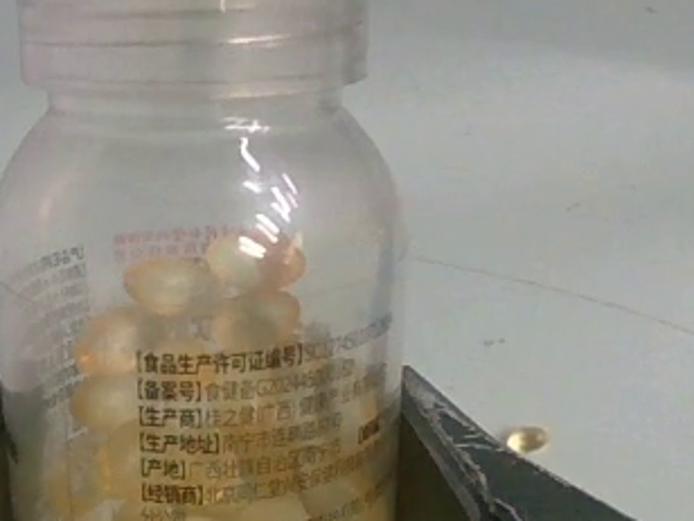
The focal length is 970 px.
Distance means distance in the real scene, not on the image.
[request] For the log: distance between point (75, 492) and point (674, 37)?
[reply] 41.6cm
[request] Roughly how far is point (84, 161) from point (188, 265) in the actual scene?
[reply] 1.6cm
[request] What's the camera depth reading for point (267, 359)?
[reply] 10.1cm
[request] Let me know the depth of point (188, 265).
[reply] 9.9cm
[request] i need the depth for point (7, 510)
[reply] 11.6cm
